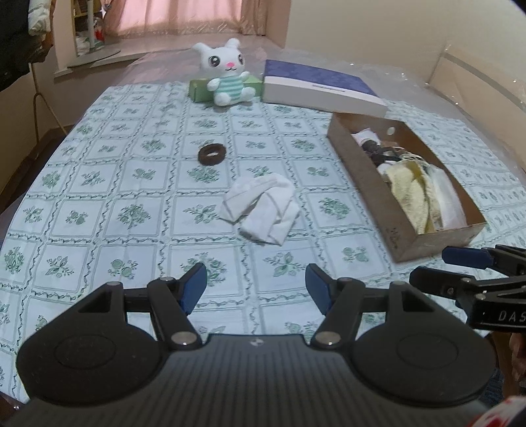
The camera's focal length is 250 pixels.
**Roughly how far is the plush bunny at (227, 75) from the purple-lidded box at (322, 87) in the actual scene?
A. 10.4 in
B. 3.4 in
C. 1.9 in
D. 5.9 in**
A

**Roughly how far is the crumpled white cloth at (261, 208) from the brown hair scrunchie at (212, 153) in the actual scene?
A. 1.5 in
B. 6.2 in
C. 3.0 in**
B

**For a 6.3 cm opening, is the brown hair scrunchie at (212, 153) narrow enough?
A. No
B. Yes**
B

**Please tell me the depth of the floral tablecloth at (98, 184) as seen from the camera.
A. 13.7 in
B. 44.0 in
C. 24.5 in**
A

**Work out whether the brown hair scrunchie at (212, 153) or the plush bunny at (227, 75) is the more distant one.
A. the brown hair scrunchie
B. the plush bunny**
B

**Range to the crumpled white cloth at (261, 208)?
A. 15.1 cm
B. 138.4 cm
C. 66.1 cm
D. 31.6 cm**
D

